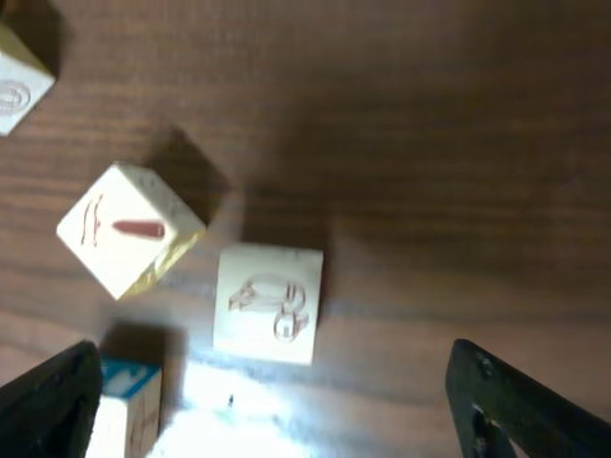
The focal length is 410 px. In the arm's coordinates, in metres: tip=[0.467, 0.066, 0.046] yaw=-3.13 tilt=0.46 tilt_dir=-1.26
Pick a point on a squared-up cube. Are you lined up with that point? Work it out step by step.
Squared-up cube: pixel (269, 305)
Going straight down, the gripper lands at: (280, 346)
Error right in the image: about -0.004 m
Error up in the image: about 0.012 m
Image right, in the arm's axes = (cos(yaw), sin(yaw)) = (cos(-3.13), sin(-3.13)) = (-1.000, -0.012)
Image up, in the arm's axes = (-sin(yaw), cos(yaw)) = (0.012, -1.000)
Move = error right * image right + error up * image up = -0.004 * (-1.000, -0.012) + 0.012 * (0.012, -1.000) = (0.004, -0.012) m
Goal = tip + move = (0.467, 0.066) + (0.004, -0.012) = (0.471, 0.054) m
Distance to move = sqrt(0.004^2 + (-0.012)^2) = 0.013 m
Lined up (within 0.02 m)? 0.013 < 0.02, so yes
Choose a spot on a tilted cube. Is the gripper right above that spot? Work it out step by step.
Tilted cube: pixel (131, 229)
Going straight down, the gripper lands at: (280, 346)
Error right in the image: about -0.047 m
Error up in the image: about 0.034 m
Image right, in the arm's axes = (cos(yaw), sin(yaw)) = (cos(-3.13), sin(-3.13)) = (-1.000, -0.012)
Image up, in the arm's axes = (-sin(yaw), cos(yaw)) = (0.012, -1.000)
Move = error right * image right + error up * image up = -0.047 * (-1.000, -0.012) + 0.034 * (0.012, -1.000) = (0.047, -0.033) m
Goal = tip + move = (0.467, 0.066) + (0.047, -0.033) = (0.514, 0.033) m
Distance to move = sqrt(0.047^2 + (-0.033)^2) = 0.057 m
Lined up (within 0.02 m)? 0.057 >= 0.02, so no
